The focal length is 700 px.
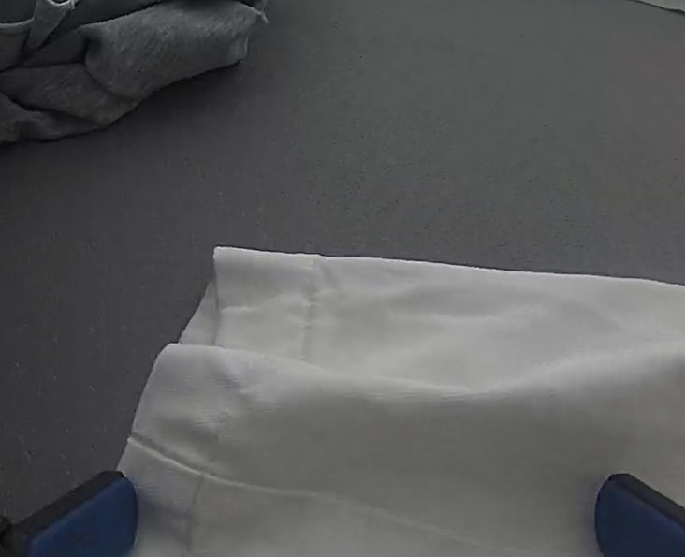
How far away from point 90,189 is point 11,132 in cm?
3.9

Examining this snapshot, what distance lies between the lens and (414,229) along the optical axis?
0.609 feet

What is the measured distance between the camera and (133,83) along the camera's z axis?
20.6 cm

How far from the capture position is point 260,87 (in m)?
0.22

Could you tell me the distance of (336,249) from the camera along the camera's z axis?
0.18 metres

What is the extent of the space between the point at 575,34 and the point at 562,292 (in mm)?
125

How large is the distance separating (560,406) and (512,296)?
0.119ft

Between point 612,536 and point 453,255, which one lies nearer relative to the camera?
point 612,536

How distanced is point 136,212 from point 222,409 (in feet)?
0.27

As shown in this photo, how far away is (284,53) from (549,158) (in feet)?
0.32

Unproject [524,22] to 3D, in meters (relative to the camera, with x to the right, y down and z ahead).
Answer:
(0.066, -0.095, 0.240)

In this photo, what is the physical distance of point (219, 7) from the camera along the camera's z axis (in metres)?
0.21

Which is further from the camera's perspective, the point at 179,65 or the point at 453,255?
the point at 179,65

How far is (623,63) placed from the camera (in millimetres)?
225

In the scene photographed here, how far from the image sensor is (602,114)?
0.21 metres

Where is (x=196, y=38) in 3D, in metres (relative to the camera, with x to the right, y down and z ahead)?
(-0.046, -0.075, 0.206)

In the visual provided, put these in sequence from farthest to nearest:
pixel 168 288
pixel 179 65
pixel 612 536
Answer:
pixel 179 65 > pixel 168 288 > pixel 612 536

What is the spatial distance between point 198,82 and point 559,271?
13.4cm

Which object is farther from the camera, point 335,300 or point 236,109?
point 236,109

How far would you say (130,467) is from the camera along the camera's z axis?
13.5cm

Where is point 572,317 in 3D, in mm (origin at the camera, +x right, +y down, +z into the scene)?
(52, 9, 154)

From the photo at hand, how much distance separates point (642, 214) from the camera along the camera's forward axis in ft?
0.61

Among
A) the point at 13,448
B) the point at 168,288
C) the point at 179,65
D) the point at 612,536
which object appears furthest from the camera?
the point at 179,65
